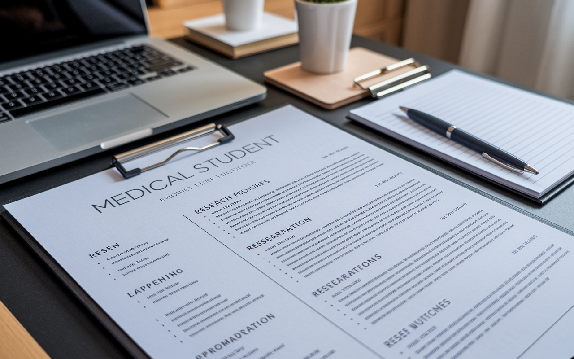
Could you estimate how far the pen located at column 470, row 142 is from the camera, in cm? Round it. About 61 centimetres.
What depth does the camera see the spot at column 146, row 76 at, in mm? 724 millimetres from the camera.
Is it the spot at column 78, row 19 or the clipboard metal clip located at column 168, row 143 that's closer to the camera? I'd say the clipboard metal clip located at column 168, row 143.
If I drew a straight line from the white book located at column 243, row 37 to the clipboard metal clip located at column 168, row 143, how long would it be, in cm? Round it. I get 27 centimetres.
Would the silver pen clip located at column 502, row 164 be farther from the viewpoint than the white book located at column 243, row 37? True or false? false
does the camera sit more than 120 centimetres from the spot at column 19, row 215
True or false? false
